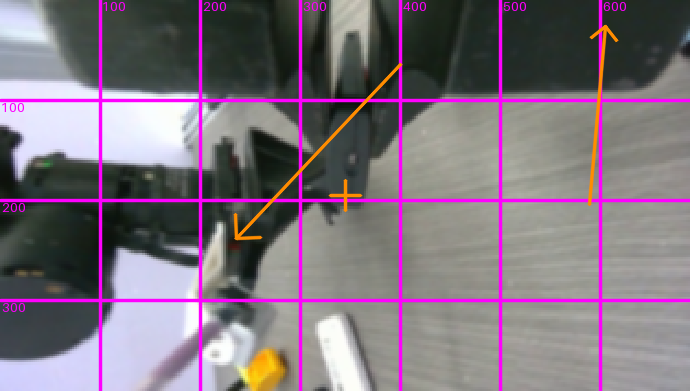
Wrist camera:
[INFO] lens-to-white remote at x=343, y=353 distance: 14in.
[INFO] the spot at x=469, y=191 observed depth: 10in.
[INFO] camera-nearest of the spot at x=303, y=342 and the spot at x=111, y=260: The spot at x=111, y=260.
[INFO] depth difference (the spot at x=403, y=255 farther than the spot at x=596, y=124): 5in.
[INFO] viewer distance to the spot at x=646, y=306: 7in.
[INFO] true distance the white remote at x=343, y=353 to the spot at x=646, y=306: 10in.
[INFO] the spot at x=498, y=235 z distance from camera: 9in.
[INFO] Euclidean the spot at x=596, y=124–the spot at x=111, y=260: 11in.
